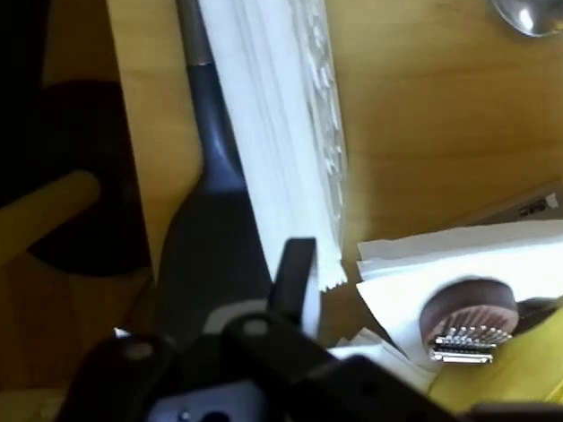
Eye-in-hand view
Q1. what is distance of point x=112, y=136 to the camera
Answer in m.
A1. ~1.136 m

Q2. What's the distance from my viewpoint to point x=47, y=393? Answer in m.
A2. ~1.328 m

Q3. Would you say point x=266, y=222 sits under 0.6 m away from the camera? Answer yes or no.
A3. Yes

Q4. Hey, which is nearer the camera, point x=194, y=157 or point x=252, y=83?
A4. Point x=252, y=83

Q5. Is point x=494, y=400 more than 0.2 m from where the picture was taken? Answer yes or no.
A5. Yes

